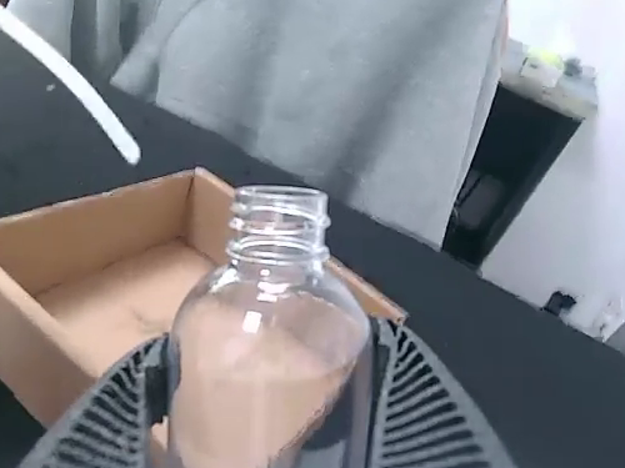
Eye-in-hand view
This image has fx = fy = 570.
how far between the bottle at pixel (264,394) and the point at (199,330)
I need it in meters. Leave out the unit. 0.019
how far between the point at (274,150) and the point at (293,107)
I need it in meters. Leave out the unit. 0.042
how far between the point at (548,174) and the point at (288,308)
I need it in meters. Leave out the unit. 1.079
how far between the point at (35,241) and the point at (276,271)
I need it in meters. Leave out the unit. 0.204
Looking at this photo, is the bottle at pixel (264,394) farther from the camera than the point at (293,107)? No
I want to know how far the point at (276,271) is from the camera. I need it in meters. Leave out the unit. 0.114
